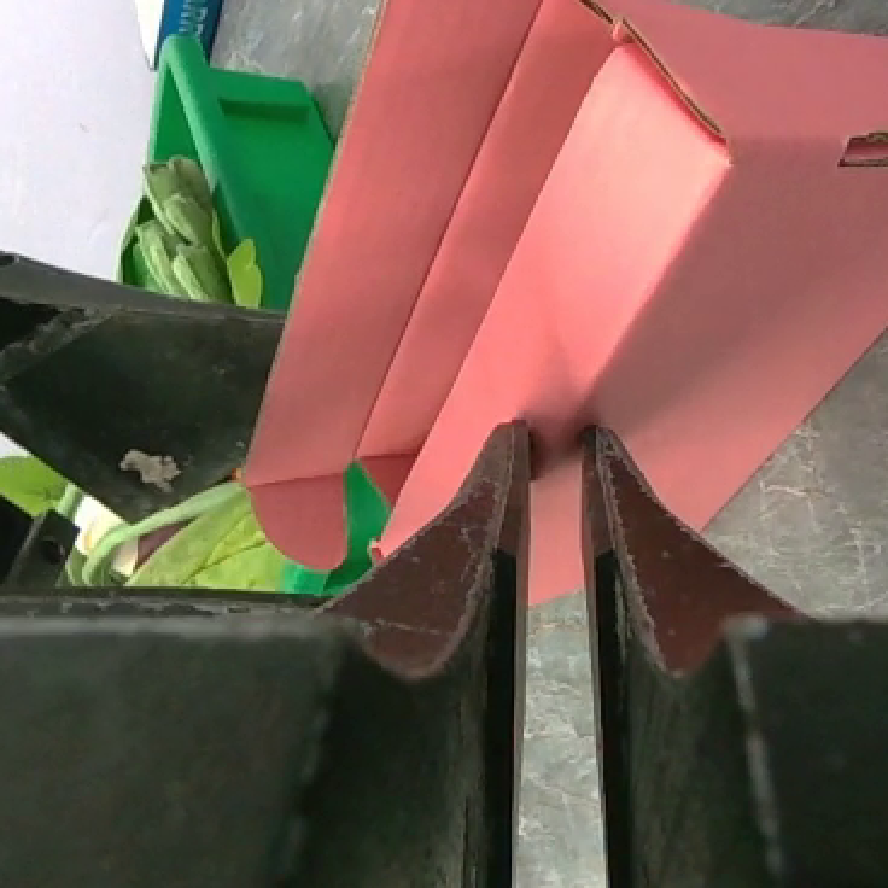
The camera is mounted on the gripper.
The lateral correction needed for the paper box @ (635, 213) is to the right.
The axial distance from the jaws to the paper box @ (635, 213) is 7 mm.
